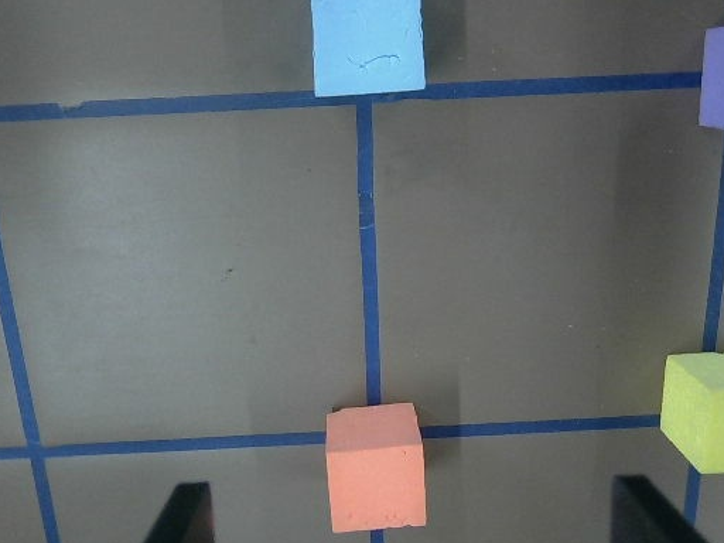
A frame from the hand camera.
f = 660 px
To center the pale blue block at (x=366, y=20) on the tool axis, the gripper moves 9 mm left and 160 mm up.
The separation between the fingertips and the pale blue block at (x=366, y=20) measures 258 mm.
